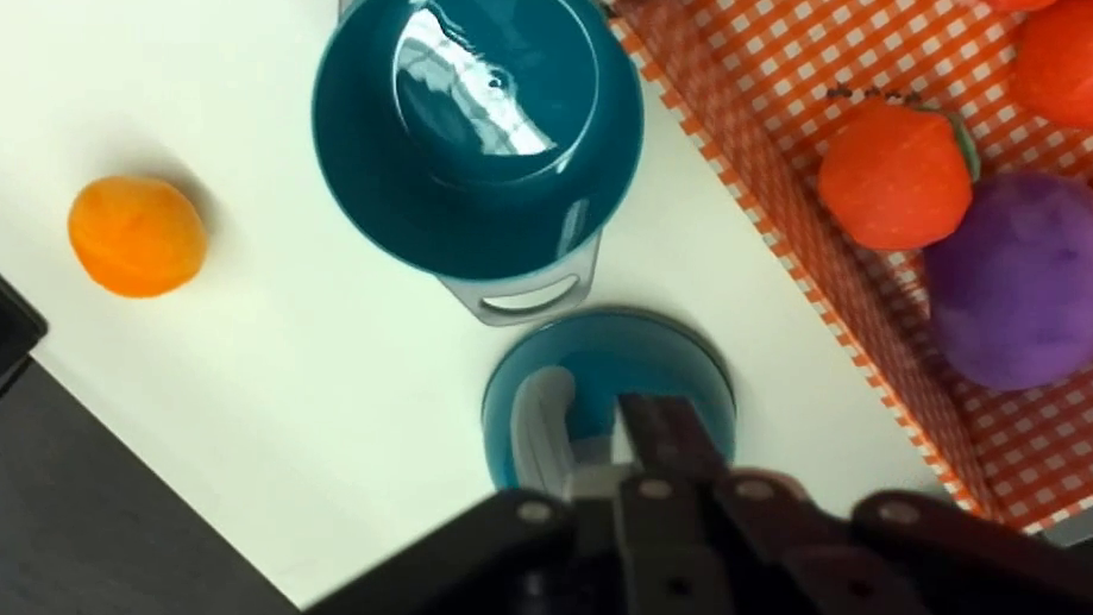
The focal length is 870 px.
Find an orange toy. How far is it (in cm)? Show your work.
Position in the image: (137, 237)
Edges: (137, 176), (137, 299)
Size in the image = 299 - 176 = 123 px
True size: about 5.3 cm
Depth = focal length * true size / size in the image = 870 * 5.3 / 123 = 37.5 cm
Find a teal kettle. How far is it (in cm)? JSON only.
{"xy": [610, 355], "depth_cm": 38.4}
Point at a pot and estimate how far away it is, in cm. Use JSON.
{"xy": [372, 189], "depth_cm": 33.6}
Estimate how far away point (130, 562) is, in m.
1.017
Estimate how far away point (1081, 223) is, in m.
0.312
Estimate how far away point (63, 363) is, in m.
0.454
